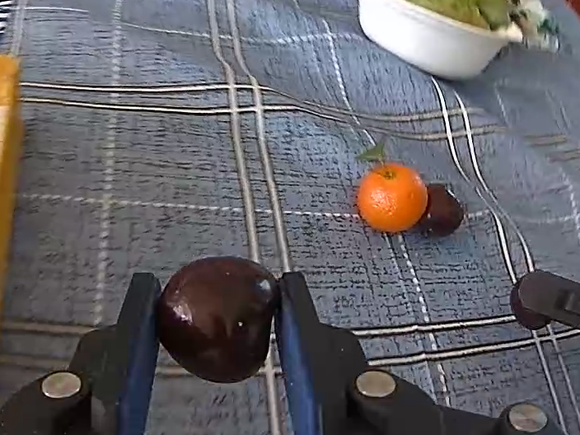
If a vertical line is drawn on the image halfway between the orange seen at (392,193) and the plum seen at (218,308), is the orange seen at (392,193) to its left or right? right
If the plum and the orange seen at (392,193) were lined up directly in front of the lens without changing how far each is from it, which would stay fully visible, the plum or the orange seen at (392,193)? the plum
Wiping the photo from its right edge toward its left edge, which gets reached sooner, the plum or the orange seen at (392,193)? the orange
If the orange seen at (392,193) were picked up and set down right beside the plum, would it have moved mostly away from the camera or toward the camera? toward the camera
